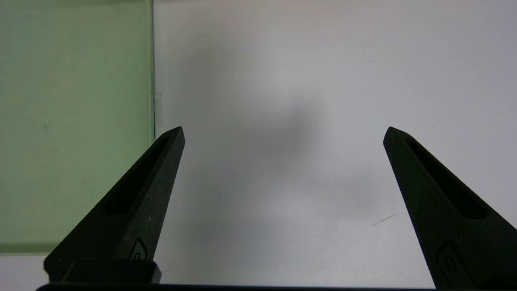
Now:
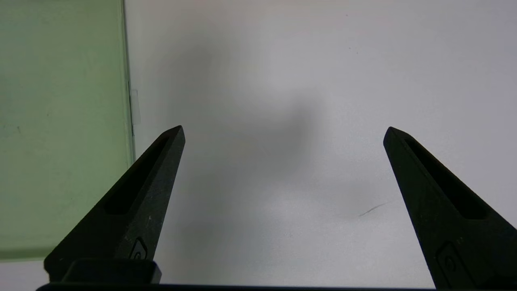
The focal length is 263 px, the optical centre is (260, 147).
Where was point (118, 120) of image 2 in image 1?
[141, 121]
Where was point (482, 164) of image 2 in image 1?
[496, 179]
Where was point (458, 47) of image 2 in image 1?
[475, 64]
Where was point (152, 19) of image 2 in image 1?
[178, 26]
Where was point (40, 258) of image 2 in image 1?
hidden
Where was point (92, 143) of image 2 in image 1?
[115, 143]
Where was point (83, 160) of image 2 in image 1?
[105, 159]
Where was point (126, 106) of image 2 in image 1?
[149, 108]
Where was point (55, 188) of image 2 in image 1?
[77, 185]
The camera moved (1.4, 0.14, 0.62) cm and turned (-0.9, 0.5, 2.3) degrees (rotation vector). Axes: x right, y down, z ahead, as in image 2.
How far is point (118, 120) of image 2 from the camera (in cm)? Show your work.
Match in image 1: (141, 121)
Lens distortion: small
Without the rotation = (141, 121) rotated by (0.9, -0.5, -2.3) degrees = (137, 122)
Shift in x = 137 - 118 = 19 px
Pixels from centre = 137 - 260 = -123 px
Depth = (focal length * move right - pixels from centre * move ahead) / shift = (263 * 1.4 - (-123) * 0.62) / 19 = (368.2 - (-76.26)) / 19 = 444.46 / 19 = 23.4 cm
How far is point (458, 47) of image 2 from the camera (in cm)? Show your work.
Match in image 1: (475, 64)
Lens distortion: small
Without the rotation = (475, 64) rotated by (0.9, -0.5, -2.3) degrees = (469, 52)
Shift in x = 469 - 458 = 11 px
Pixels from centre = 469 - 260 = 209 px
Depth = (focal length * move right - pixels from centre * move ahead) / shift = (263 * 1.4 - 209 * 0.62) / 11 = (368.2 - 129.58) / 11 = 238.62 / 11 = 21.7 cm
